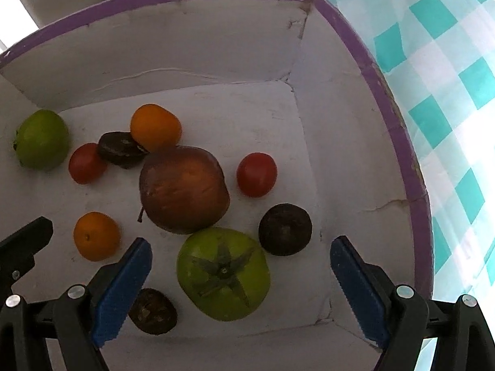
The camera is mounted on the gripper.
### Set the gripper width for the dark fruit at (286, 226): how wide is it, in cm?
4.0 cm or so.

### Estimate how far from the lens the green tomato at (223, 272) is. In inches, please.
I'd estimate 5.6 in.

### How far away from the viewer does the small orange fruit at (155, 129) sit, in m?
I'd estimate 0.192 m.

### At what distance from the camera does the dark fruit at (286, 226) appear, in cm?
17.5 cm.

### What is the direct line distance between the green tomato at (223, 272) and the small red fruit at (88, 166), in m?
I'd say 0.151 m.

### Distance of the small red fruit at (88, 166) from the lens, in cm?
Close to 19.3 cm.

